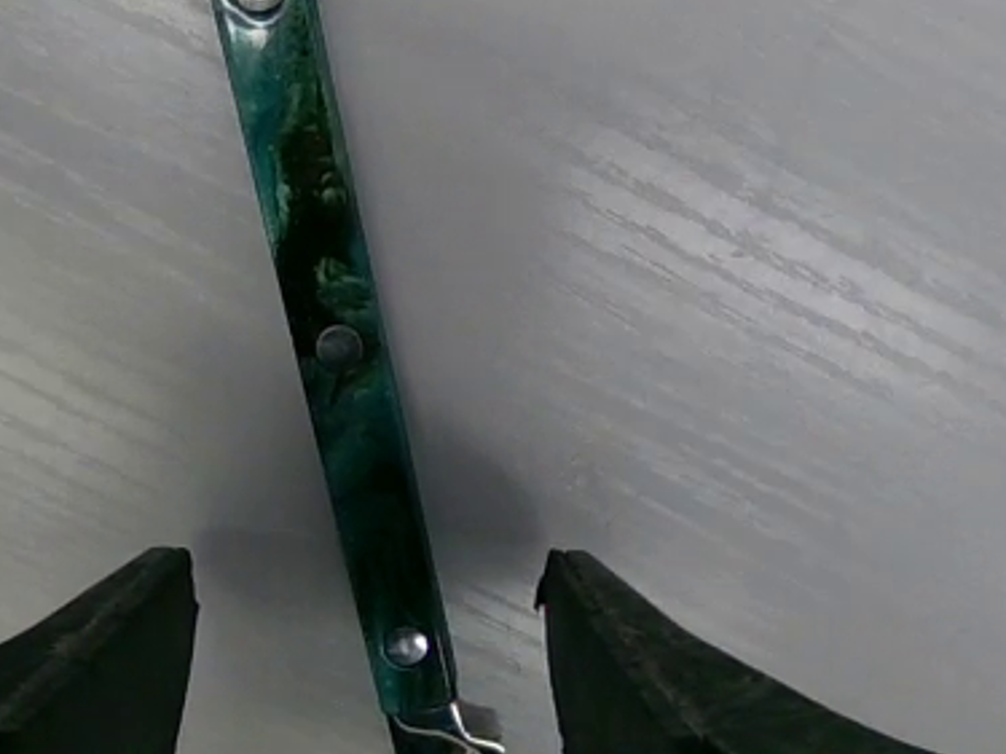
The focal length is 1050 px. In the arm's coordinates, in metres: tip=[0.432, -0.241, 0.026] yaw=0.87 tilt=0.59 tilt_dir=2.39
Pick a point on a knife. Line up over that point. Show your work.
Knife: pixel (347, 417)
Where the gripper would land: (359, 557)
Gap right in the picture ≈ 0.000 m
Gap up in the picture ≈ 0.021 m
Picture right, in the arm's axes = (cos(yaw), sin(yaw)) = (cos(0.87), sin(0.87)) = (0.645, 0.764)
Picture up, in the arm's axes = (-sin(yaw), cos(yaw)) = (-0.764, 0.645)
Move = gap right × picture right + gap up × picture up = 0.000 × (0.645, 0.764) + 0.021 × (-0.764, 0.645) = (-0.016, 0.014) m
New position = tip + move = (0.432, -0.241) + (-0.016, 0.014) = (0.416, -0.227) m
Distance to move = √((-0.016)² + 0.014²) = 0.021 m
Lined up before the move (within 0.02 m)? 0.021 ≥ 0.02, so no
